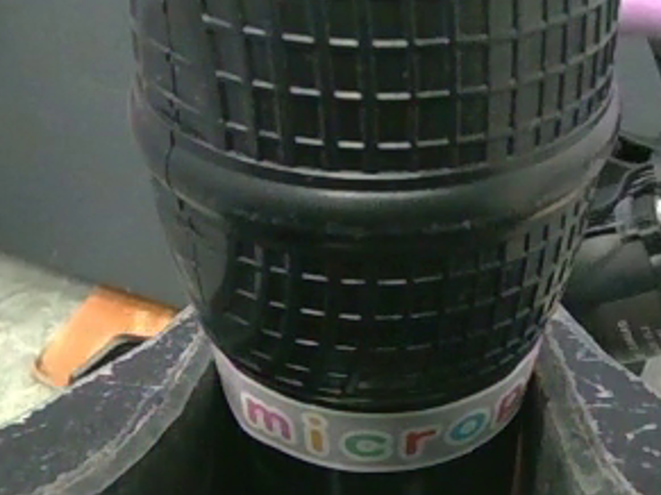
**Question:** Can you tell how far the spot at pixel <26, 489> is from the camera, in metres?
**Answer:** approx. 0.073 metres

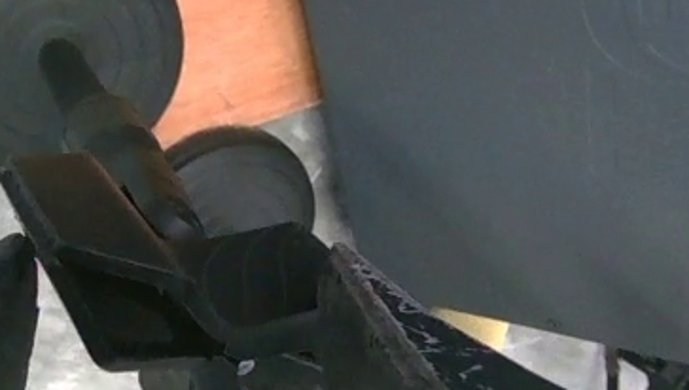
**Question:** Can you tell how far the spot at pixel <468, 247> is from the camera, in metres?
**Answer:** approx. 0.398 metres

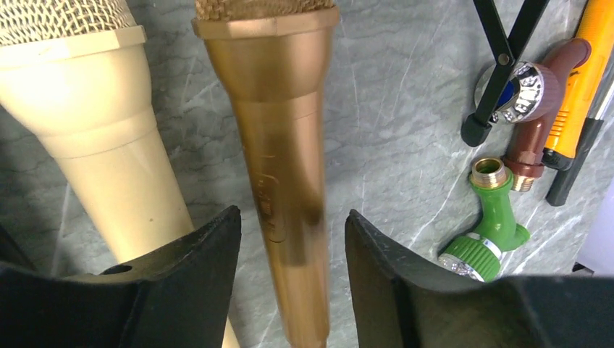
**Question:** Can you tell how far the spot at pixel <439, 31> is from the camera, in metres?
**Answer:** approx. 0.179 metres

